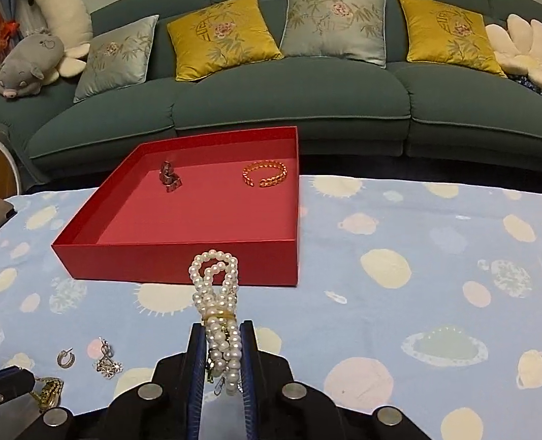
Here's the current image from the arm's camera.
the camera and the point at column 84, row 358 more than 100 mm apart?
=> yep
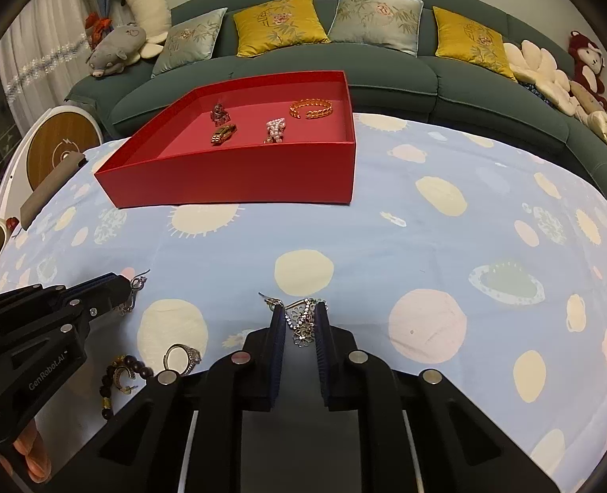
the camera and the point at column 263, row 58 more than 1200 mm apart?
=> nope
